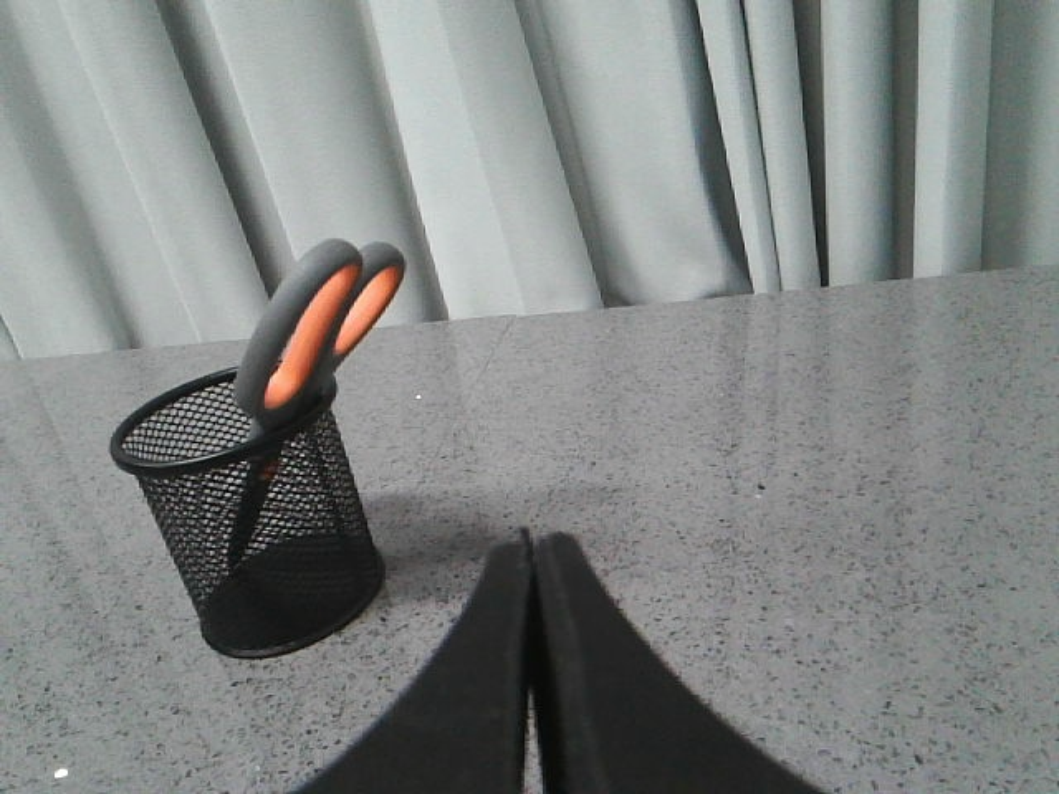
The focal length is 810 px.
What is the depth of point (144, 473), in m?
0.300
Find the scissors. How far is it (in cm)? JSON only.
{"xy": [316, 333], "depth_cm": 27.9}
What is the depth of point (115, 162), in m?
0.696
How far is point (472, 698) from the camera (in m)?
0.074
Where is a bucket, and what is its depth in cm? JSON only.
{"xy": [249, 515], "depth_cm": 30.9}
